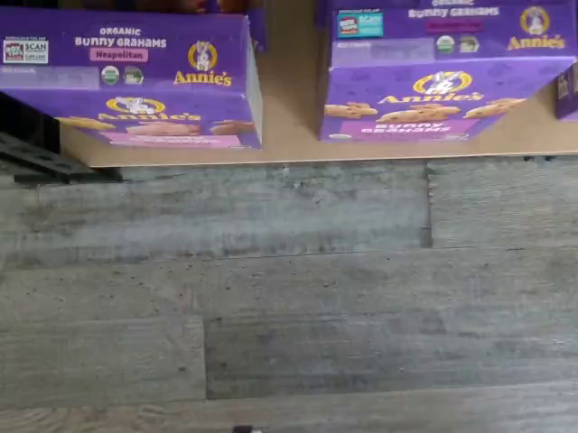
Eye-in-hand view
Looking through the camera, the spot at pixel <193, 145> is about 47 centimeters away.
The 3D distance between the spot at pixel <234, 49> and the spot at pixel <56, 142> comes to 27 centimeters.
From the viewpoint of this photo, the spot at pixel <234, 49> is 30 centimeters away.
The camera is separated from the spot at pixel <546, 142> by 50 centimeters.
